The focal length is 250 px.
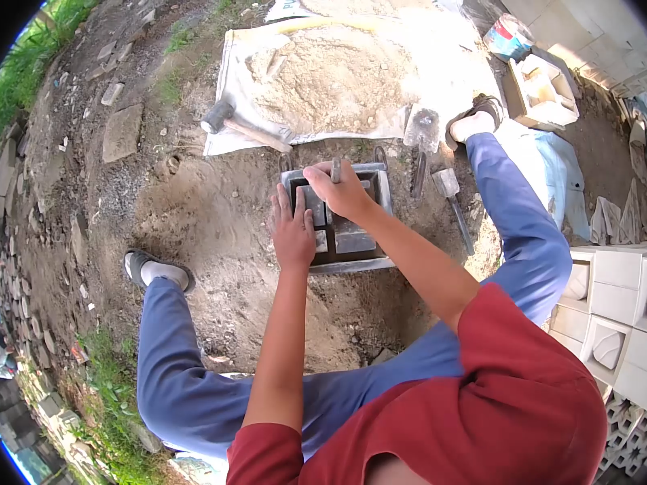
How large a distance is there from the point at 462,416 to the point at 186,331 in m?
0.54

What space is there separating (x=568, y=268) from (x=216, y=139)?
0.97 meters

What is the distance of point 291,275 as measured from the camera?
480mm

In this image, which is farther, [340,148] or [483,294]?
[340,148]

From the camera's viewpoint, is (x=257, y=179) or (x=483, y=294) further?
(x=257, y=179)

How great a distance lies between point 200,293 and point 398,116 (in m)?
0.81

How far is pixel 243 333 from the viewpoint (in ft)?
2.29

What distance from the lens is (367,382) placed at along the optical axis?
43.2cm

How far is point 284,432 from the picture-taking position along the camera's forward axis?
0.23 meters

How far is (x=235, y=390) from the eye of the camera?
0.34 meters

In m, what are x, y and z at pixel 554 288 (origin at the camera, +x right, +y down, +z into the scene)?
(0.460, 0.088, 0.330)

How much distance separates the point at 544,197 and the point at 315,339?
3.168 feet

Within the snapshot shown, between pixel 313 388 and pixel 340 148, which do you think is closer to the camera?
pixel 313 388

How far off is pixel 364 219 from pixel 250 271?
431mm

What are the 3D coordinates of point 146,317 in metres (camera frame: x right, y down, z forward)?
(-0.392, 0.160, 0.429)

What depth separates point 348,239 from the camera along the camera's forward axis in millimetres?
542

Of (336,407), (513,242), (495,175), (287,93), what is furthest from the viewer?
(287,93)

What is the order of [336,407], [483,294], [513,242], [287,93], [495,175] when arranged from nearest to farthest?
[483,294] → [336,407] → [513,242] → [495,175] → [287,93]

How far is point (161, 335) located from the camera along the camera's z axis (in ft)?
1.27

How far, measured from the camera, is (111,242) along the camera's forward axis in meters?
0.66

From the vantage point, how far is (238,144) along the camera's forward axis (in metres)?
0.65

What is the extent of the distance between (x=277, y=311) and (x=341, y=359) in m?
0.37

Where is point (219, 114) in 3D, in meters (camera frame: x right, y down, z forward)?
(-0.301, -0.368, 0.605)
